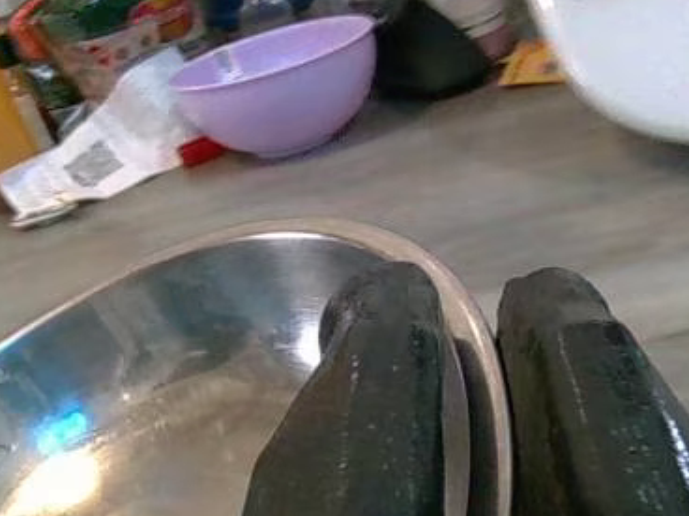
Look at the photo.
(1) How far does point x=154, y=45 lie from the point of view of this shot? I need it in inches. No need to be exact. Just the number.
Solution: 22
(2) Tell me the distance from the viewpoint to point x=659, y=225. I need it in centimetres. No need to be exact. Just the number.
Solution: 28
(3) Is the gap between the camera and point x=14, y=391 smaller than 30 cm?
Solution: Yes.
